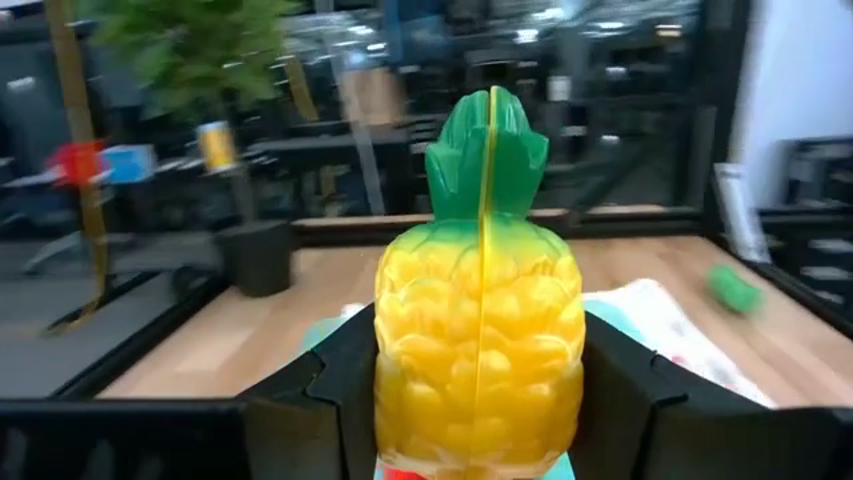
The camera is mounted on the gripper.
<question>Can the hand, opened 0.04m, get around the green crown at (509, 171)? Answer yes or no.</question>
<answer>Yes</answer>
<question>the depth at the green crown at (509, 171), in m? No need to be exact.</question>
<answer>Approximately 0.08m</answer>
